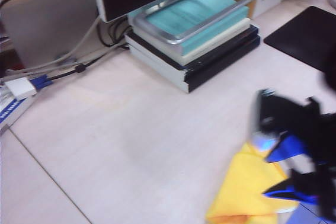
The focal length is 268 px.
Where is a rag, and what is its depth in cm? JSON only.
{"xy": [249, 205], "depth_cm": 42.1}
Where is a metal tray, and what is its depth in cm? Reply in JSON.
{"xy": [195, 16], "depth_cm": 64.8}
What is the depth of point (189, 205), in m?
0.449
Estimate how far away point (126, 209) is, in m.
0.438
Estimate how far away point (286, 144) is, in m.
0.349
